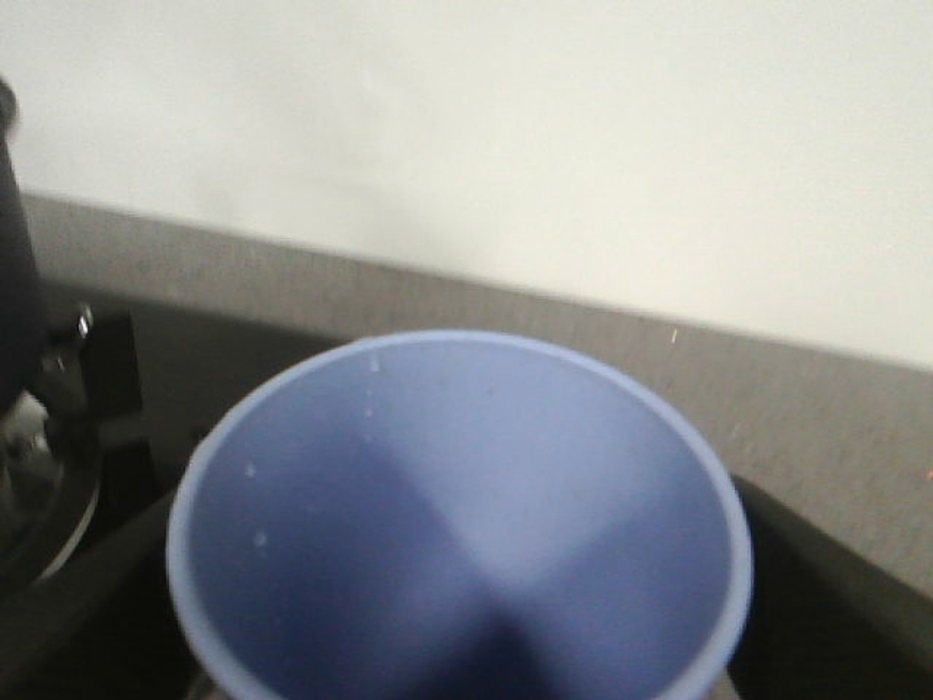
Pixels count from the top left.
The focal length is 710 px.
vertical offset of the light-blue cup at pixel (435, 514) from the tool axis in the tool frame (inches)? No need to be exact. down: 1
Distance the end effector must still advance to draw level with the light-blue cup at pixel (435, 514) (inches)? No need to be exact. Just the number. 2
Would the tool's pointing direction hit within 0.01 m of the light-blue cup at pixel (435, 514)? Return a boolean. false
